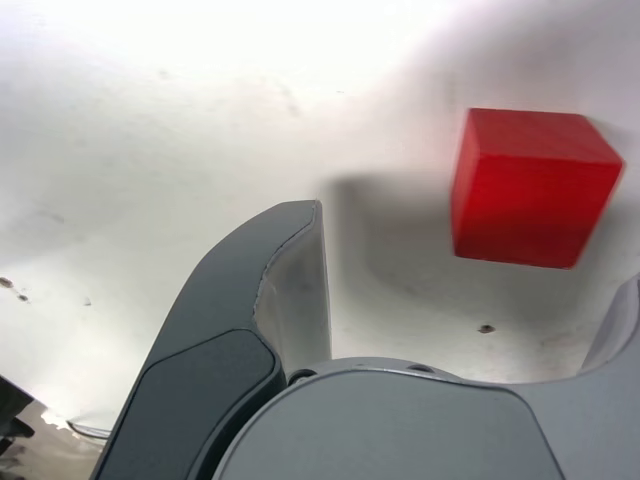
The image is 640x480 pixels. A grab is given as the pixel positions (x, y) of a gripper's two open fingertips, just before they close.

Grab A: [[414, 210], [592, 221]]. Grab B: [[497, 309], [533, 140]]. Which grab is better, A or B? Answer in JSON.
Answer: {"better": "A", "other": "finger_hits_object"}

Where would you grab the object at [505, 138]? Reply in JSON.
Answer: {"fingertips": [[435, 221], [606, 99]]}

